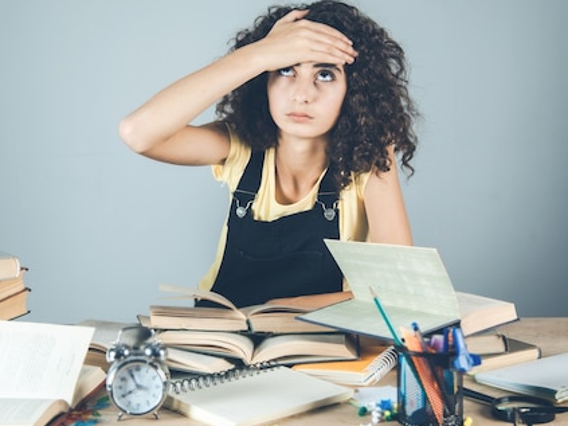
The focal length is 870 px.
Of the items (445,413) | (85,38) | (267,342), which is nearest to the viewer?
(445,413)

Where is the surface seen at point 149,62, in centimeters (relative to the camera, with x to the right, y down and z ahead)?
(-45, -51, 293)

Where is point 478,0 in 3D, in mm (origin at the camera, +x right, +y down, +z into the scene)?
(654, -713, 2963)

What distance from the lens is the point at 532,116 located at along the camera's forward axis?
3004mm

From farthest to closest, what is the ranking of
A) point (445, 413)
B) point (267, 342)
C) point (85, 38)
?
1. point (85, 38)
2. point (267, 342)
3. point (445, 413)

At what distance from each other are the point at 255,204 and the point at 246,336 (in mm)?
834

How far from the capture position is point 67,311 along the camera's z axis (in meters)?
3.04

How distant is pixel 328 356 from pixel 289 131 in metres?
0.81

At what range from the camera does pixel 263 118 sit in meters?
2.38

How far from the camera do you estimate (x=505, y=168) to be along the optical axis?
304cm

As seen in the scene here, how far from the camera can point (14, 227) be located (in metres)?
2.96

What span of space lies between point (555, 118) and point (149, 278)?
1.50 meters

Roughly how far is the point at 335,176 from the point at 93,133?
3.41ft

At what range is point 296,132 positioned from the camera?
7.07ft

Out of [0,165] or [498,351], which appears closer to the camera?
[498,351]

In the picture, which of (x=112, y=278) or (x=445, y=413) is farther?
(x=112, y=278)

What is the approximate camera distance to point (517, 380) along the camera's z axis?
138 cm

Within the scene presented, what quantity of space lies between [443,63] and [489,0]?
0.26 m

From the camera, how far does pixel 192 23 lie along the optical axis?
9.63 ft

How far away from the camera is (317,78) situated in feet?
7.10

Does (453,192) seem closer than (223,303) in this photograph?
No

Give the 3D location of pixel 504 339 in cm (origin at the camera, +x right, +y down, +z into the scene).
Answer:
(40, 23, 159)

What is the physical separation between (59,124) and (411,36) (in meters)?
1.22
